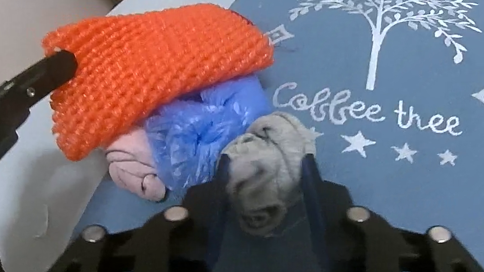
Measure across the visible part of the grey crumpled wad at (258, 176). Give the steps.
Actual span: about 5.4 cm
Edges: (235, 212), (297, 119)
Apparent span = sqrt((297 - 235)^2 + (212 - 119)^2) = 112 px
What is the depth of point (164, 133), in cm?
14.4
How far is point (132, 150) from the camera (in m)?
0.14
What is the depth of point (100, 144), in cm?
13.7
